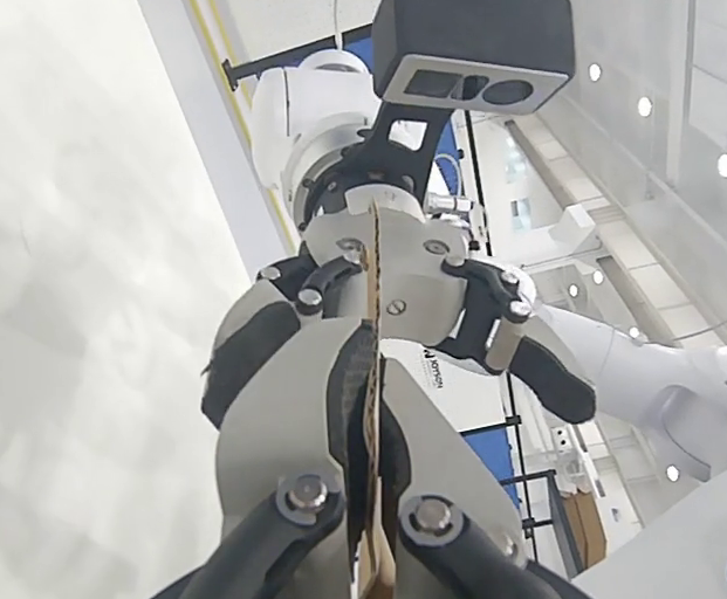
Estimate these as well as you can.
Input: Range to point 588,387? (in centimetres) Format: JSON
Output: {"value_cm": 20.5}
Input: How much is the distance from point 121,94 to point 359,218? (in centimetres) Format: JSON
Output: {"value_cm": 34.2}
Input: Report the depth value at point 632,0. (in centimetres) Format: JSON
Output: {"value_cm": 533.7}
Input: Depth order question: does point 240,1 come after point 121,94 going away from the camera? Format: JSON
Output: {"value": true}
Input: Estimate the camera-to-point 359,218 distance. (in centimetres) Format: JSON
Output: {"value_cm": 25.8}
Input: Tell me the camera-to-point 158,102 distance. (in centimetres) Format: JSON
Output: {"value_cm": 57.7}
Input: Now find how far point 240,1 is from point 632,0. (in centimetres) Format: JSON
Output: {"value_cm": 413.9}
